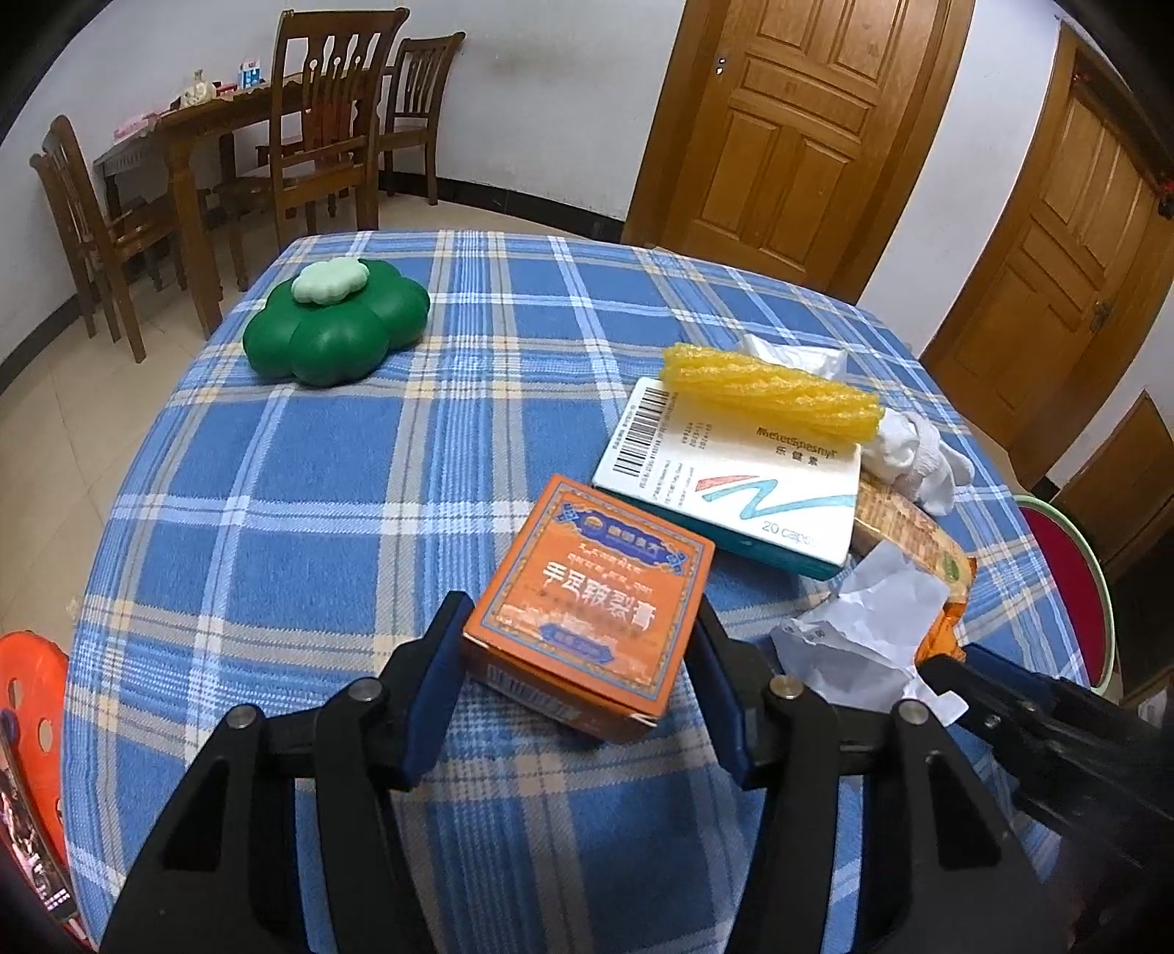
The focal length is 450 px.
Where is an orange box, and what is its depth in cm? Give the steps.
Pixel: (595, 602)
Endpoints: (498, 570), (683, 652)
Apparent span = sqrt((683 - 498)^2 + (652 - 570)^2) = 202 px
Physical span ≈ 4.2 cm
Depth = focal length * physical span / apparent span = 450 * 4.2 / 202 = 9.4 cm
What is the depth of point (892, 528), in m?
0.157
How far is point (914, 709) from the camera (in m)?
0.061
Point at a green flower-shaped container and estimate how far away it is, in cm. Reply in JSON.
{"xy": [338, 330], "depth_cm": 16.4}
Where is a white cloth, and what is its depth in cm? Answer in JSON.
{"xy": [918, 455], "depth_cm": 16.9}
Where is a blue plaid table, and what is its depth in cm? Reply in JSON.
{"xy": [294, 514], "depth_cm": 13.5}
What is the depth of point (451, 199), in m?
1.825
